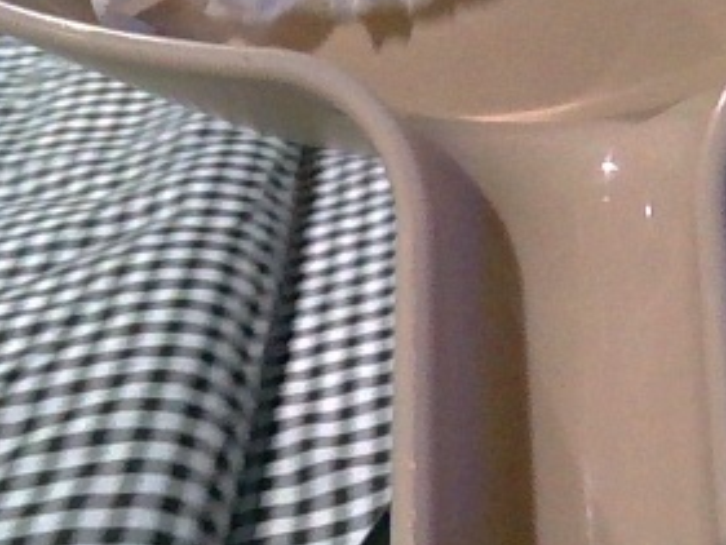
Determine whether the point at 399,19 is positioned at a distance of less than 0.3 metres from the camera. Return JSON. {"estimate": true}
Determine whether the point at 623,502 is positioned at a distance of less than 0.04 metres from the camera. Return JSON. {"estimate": false}
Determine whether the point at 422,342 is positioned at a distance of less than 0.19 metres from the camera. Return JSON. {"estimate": true}
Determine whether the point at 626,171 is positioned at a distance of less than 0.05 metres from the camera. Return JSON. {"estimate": false}
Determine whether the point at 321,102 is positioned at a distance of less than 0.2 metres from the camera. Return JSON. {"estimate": true}
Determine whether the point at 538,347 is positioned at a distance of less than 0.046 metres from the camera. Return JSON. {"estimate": false}
